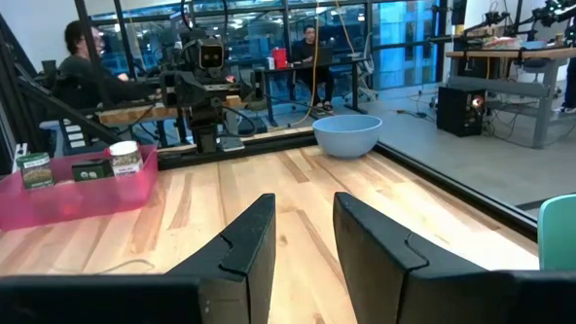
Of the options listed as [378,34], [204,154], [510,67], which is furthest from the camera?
[378,34]

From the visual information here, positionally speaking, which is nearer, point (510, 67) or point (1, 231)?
point (1, 231)

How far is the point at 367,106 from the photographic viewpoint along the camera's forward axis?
487.9 cm

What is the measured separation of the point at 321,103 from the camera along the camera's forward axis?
470.5 centimetres

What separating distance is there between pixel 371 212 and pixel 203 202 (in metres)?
0.493

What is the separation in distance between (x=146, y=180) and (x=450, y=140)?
332.4 cm

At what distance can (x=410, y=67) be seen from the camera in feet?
16.667

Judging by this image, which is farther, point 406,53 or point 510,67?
point 406,53

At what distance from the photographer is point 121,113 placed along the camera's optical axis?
5.383ft

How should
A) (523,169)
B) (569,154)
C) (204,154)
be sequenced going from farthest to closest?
(569,154)
(523,169)
(204,154)

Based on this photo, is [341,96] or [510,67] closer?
[510,67]

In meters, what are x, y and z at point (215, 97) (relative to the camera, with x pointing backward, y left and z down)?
(-0.587, 0.135, -0.120)

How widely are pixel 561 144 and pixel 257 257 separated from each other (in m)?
3.797

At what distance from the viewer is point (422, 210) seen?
46.5 cm

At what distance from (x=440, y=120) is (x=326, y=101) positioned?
166.7cm

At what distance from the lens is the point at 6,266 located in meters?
0.418

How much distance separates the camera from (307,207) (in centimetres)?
50.4

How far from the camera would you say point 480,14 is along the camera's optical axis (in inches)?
143.06

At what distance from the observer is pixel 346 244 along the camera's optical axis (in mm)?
101

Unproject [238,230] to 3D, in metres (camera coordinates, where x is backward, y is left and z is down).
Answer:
(-0.078, 0.012, 0.017)

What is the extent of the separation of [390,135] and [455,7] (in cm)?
165.3

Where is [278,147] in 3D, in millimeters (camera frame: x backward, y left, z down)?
(-782, 23, -36)

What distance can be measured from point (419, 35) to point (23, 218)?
549.7 cm
